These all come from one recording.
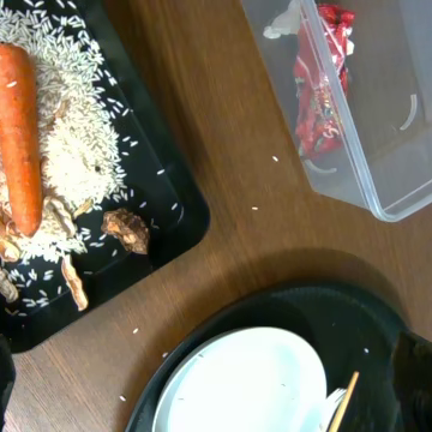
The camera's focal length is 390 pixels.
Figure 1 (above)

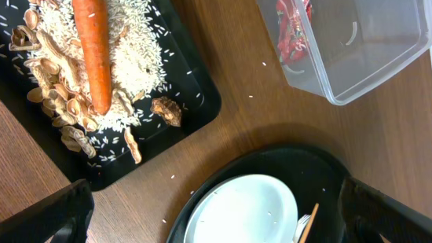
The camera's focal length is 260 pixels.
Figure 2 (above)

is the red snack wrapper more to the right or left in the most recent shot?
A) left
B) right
B

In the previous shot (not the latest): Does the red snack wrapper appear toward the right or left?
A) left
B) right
B

